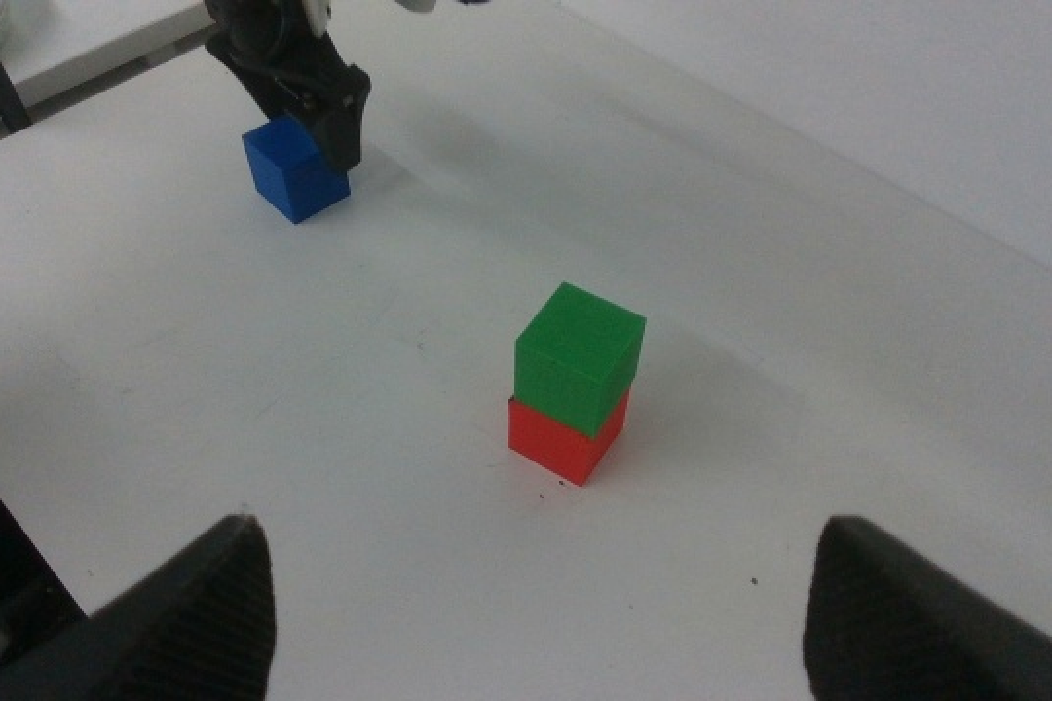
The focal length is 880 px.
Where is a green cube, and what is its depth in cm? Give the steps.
Pixel: (577, 347)
Edge pixels: (547, 415), (605, 300)
Apparent size = sqrt((605 - 547)^2 + (415 - 300)^2) = 129 px
Actual size ≈ 6.8 cm
Depth = focal length * actual size / apparent size = 880 * 6.8 / 129 = 46.4 cm
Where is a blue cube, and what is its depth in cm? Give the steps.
Pixel: (300, 184)
Edge pixels: (255, 130), (323, 208)
Apparent size = sqrt((323 - 255)^2 + (208 - 130)^2) = 103 px
Actual size ≈ 7.0 cm
Depth = focal length * actual size / apparent size = 880 * 7.0 / 103 = 59.8 cm
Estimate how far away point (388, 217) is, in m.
0.644
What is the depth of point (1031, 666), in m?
0.079
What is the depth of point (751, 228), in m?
0.650
